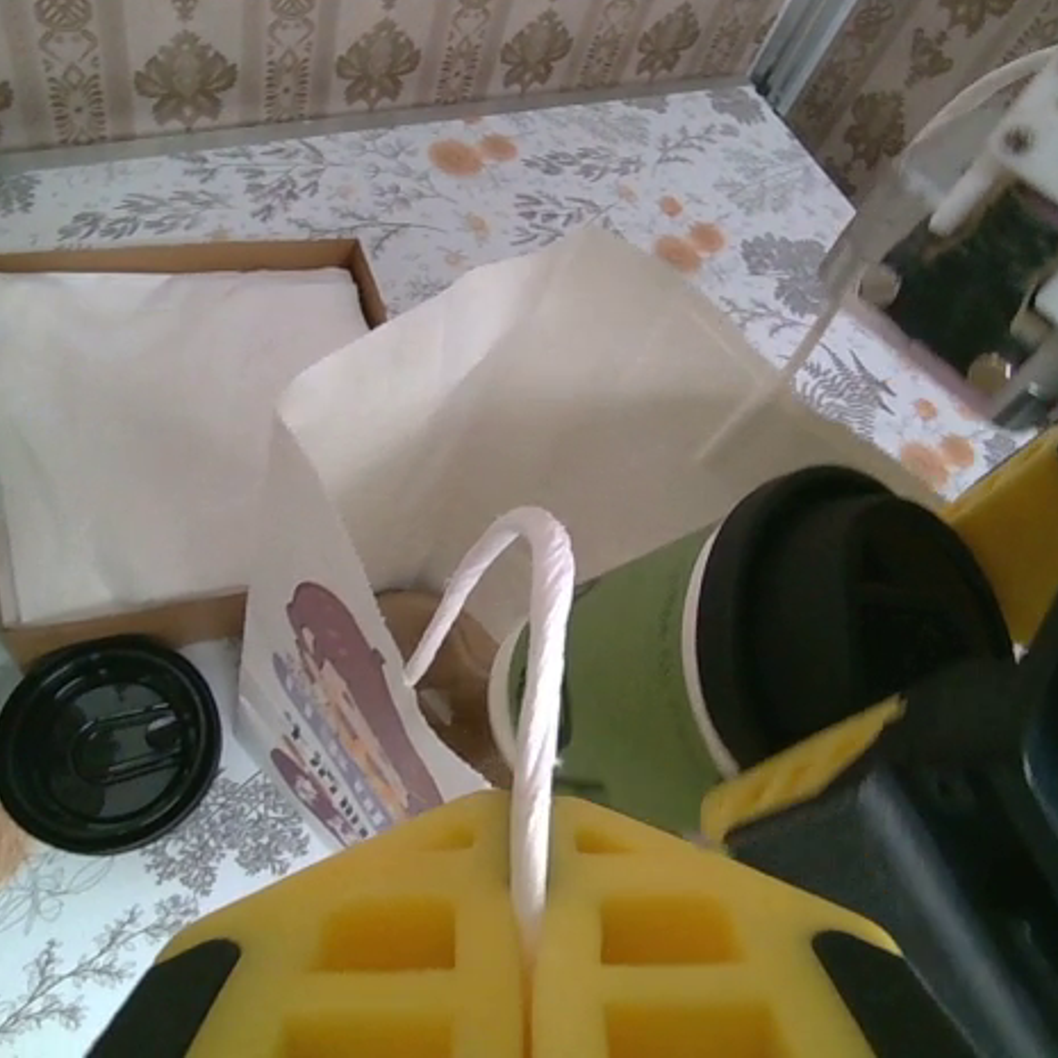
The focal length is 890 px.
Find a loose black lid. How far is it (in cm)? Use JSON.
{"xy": [105, 742], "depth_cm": 38.4}
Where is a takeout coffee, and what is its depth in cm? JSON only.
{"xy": [808, 635], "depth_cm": 16.8}
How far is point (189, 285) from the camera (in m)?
0.486
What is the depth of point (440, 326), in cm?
23.6
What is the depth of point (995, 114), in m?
0.122
